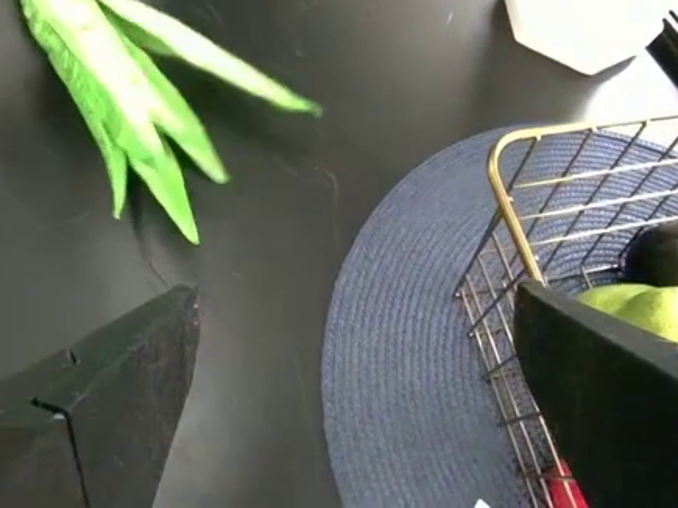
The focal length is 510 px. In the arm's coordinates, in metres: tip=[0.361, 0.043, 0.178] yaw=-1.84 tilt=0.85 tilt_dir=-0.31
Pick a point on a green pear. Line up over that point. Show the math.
Green pear: at (674, 312)
Spot straight below the gripper: (322, 419)
Gap right in the image ~ 0.144 m
Gap up in the image ~ 0.032 m
Image right, in the arm's axes = (cos(yaw), sin(yaw)) = (cos(-1.84), sin(-1.84)) = (-0.266, -0.964)
Image up, in the arm's axes = (-sin(yaw), cos(yaw)) = (0.964, -0.266)
Move = gap right * image right + gap up * image up = 0.144 * (-0.266, -0.964) + 0.032 * (0.964, -0.266) = (-0.007, -0.147) m
Target = tip + move = (0.361, 0.043) + (-0.007, -0.147) = (0.354, -0.104) m
Length of the move = sqrt((-0.007)**2 + (-0.147)**2) = 0.147 m
Lined up before the move (within 0.02 m)? 0.147 >= 0.02, so no
